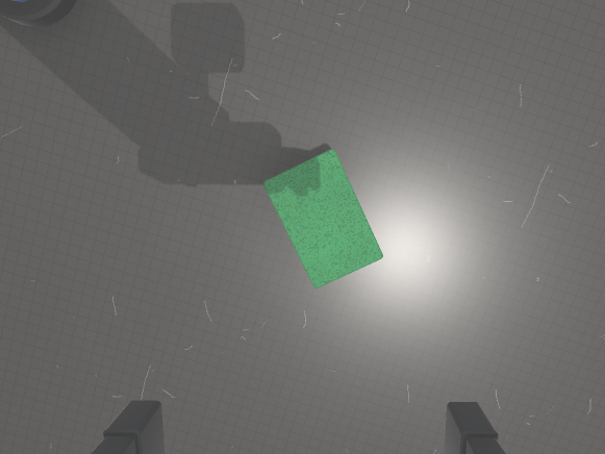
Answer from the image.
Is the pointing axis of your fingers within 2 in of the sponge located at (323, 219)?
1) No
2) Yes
2) Yes
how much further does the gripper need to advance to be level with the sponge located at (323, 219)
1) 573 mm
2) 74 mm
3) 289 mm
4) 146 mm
3) 289 mm
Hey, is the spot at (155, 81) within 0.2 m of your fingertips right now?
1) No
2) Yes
1) No
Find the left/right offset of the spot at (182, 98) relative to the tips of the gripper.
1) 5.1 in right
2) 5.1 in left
2) 5.1 in left
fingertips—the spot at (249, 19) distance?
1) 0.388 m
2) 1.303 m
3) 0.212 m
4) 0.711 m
1) 0.388 m
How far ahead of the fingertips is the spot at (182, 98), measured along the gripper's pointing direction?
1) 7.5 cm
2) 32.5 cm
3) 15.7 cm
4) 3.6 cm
2) 32.5 cm
